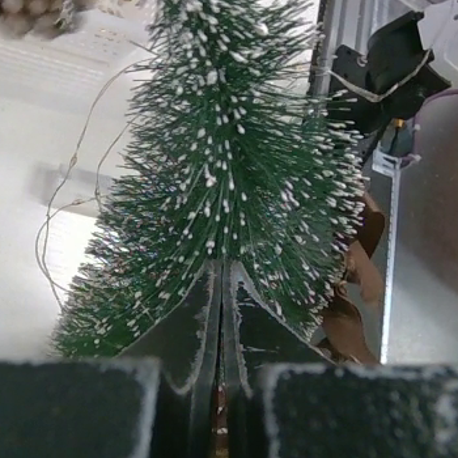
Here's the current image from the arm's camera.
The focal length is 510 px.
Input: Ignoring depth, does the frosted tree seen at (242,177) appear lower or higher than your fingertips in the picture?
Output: higher
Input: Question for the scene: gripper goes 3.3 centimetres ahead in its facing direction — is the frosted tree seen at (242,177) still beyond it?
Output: nope
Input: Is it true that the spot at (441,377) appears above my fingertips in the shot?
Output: nope
